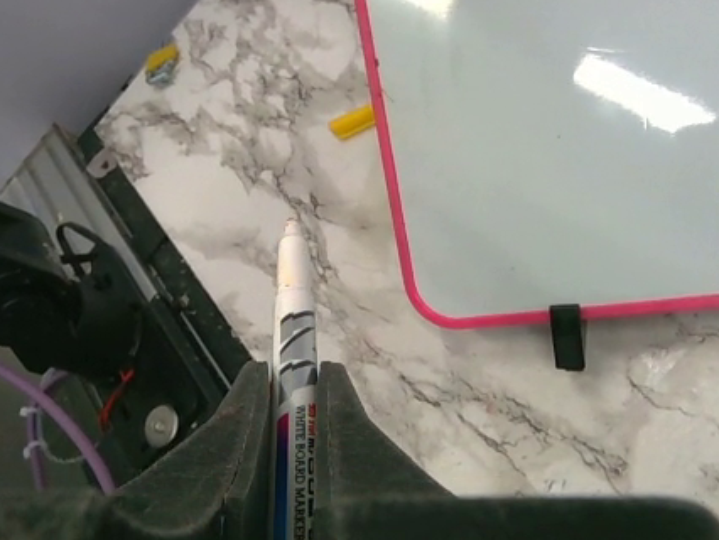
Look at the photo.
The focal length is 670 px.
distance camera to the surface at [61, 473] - 0.480m
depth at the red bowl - No red bowl in view
